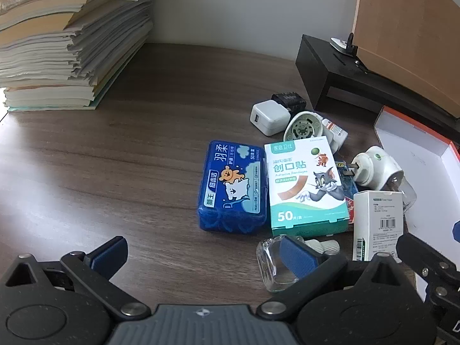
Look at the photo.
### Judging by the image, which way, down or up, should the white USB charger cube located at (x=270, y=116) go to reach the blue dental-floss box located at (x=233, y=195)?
Down.

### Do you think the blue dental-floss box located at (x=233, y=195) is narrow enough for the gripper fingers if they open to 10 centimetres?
Yes.

